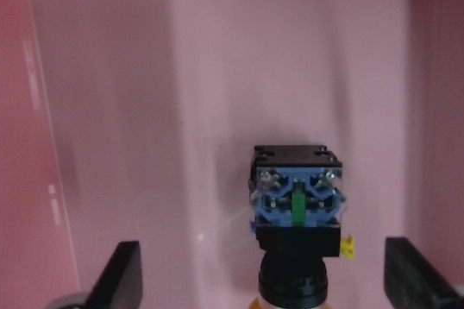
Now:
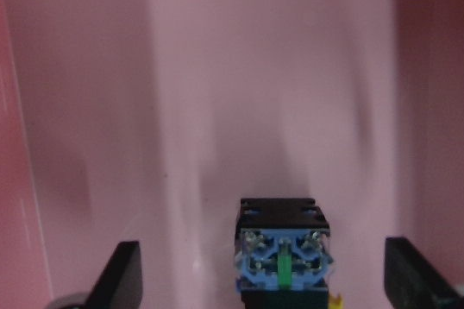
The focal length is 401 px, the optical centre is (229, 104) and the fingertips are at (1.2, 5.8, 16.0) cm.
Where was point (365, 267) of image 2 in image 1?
[374, 211]
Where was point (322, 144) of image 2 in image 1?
[334, 92]
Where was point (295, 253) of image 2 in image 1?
[309, 191]
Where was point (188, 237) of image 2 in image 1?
[203, 183]
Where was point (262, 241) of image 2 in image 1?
[277, 180]
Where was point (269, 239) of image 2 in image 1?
[284, 177]
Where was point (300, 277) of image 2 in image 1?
[313, 215]
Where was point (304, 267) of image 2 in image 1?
[318, 205]
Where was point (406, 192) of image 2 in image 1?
[414, 140]
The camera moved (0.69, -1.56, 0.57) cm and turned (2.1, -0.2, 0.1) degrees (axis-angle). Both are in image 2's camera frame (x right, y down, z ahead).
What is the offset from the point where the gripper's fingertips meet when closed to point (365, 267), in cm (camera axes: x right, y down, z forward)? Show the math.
Match in image 1: (374, 211)
Lens distortion: small
Without the rotation = (374, 211) rotated by (-2.1, 0.2, -0.1) degrees = (377, 227)
Parallax in y = 227 - 267 = -40 px
Pixels from centre = 227 - 104 = 123 px
Depth = (focal length × move down - pixels from centre × move ahead) / parallax = (401 × (-1.56) - 123 × 0.57) / (-40) = (-625.56 - 70.11) / (-40) = -695.67 / (-40) = 17.4 cm
Right of the camera = (x - centre x) × depth / focal length = (365 - 229) × 17.4 / 401 = 5.9 cm
Down from the camera = (y - centre y) × depth / focal length = (267 - 104) × 17.4 / 401 = 7.1 cm
Offset = (right, down, depth) - fingertips = (5.9, 7.1, 17.4) - (1.2, 5.8, 16.0) = (4.7, 1.3, 1.4) cm
Between the fingers? maybe
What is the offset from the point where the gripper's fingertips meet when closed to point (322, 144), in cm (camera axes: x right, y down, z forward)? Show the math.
Match in image 1: (334, 92)
Lens distortion: small
Without the rotation = (334, 92) rotated by (-2.1, 0.2, -0.1) degrees = (335, 107)
Parallax in y = 107 - 144 = -37 px
Pixels from centre = 107 - 104 = 3 px
Depth = (focal length × move down - pixels from centre × move ahead) / parallax = (401 × (-1.56) - 3 × 0.57) / (-37) = (-625.56 - 1.71) / (-37) = -627.27 / (-37) = 17.0 cm
Right of the camera = (x - centre x) × depth / focal length = (322 - 229) × 17.0 / 401 = 3.9 cm
Down from the camera = (y - centre y) × depth / focal length = (144 - 104) × 17.0 / 401 = 1.7 cm
Offset = (right, down, depth) - fingertips = (3.9, 1.7, 17.0) - (1.2, 5.8, 16.0) = (2.7, -4.1, 1.0) cm
Between the fingers? no
